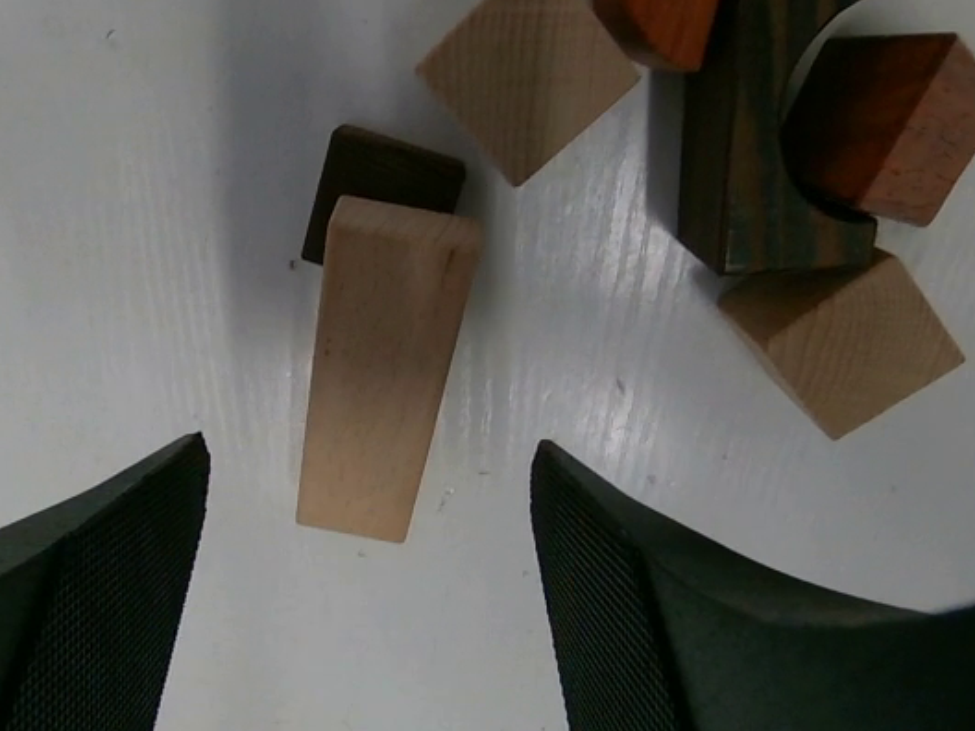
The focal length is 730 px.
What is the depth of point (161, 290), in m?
0.183
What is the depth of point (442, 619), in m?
0.223
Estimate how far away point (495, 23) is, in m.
0.127
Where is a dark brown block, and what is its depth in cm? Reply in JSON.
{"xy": [887, 124], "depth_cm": 12.3}
